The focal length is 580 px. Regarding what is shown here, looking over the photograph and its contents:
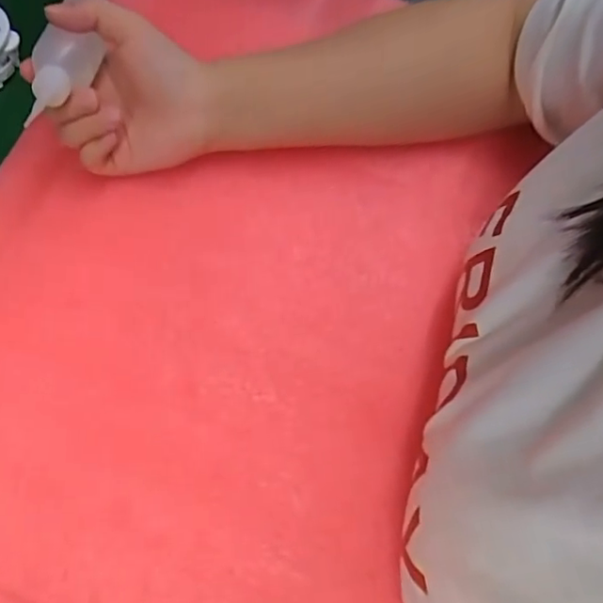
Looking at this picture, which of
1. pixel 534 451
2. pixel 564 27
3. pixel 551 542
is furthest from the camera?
pixel 564 27

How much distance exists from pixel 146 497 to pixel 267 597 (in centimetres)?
8.1

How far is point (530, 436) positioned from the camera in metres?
0.24

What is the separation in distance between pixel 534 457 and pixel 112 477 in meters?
0.21

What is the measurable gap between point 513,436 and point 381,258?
0.16 meters

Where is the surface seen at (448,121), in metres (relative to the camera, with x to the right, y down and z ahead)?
(0.098, -0.122, 0.401)

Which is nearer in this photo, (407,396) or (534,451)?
(534,451)

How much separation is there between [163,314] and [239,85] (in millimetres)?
150

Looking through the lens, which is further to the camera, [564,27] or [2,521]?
[564,27]

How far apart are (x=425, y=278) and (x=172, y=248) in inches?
6.39

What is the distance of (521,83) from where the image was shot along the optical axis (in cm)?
36.6

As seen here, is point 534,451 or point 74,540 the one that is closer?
point 534,451

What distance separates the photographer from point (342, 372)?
350 millimetres

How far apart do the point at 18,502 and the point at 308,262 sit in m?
0.22

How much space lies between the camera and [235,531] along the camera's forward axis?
31.3 centimetres

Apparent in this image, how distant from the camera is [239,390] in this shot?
34.1 cm

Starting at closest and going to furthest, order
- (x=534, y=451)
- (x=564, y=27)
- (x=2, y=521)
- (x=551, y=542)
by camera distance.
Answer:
1. (x=551, y=542)
2. (x=534, y=451)
3. (x=2, y=521)
4. (x=564, y=27)

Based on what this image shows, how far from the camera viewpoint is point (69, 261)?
35.5cm

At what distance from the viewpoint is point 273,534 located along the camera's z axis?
315mm

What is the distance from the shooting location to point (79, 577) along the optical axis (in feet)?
0.97

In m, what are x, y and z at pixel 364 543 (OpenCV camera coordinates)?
(0.032, 0.127, 0.318)

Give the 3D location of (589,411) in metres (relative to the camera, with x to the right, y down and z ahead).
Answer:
(0.102, 0.039, 0.223)

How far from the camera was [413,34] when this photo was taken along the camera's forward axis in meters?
0.37
